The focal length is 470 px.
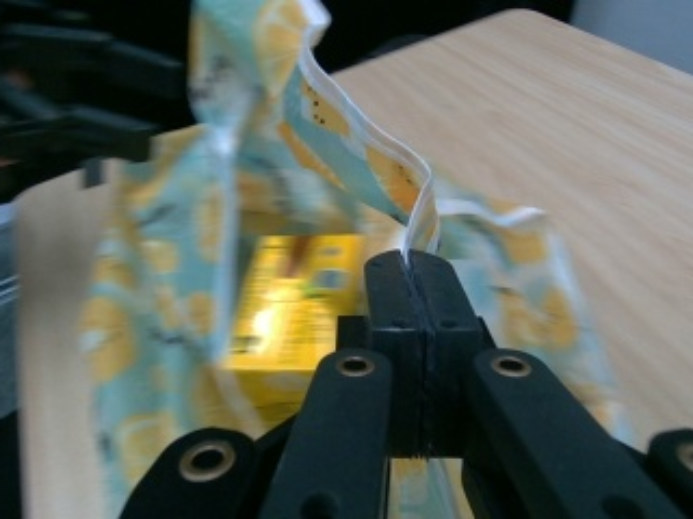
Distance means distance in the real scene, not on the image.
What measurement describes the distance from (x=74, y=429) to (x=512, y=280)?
271 mm

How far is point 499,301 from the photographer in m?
0.275

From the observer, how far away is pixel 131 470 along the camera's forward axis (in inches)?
9.39

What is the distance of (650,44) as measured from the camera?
4.294ft

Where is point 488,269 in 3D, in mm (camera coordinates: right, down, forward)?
(88, 6, 290)

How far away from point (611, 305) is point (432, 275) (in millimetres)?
227

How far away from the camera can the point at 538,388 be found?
0.210ft

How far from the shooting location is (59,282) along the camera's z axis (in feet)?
1.160

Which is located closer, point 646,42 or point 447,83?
point 447,83

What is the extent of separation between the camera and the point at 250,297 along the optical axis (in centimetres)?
17.7

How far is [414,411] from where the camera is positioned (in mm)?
81

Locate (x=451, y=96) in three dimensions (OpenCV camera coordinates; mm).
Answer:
(102, -159, 454)

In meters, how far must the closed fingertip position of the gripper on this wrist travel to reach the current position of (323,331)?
0.056

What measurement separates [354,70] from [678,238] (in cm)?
35.4

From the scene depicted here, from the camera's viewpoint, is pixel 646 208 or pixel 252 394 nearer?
pixel 252 394

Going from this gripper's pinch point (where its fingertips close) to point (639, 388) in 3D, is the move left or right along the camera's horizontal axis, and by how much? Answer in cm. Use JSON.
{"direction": "right", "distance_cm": 14.2}

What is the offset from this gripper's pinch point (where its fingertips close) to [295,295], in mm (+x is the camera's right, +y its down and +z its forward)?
(-31, 7, 61)

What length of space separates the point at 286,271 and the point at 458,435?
0.114 m

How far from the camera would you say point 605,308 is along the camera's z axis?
276 mm

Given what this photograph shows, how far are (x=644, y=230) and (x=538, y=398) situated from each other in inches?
12.15

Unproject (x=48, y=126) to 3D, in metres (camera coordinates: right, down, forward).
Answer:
(-0.143, -0.064, 0.231)

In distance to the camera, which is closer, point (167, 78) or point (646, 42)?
point (167, 78)

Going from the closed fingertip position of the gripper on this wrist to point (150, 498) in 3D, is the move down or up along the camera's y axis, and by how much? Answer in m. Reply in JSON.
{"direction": "down", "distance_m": 0.019}

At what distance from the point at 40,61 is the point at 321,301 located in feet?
0.727

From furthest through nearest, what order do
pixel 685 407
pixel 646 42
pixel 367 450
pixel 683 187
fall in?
pixel 646 42, pixel 683 187, pixel 685 407, pixel 367 450

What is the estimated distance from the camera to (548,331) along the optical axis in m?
0.262

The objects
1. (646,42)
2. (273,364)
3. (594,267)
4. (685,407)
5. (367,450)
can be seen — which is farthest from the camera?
(646,42)
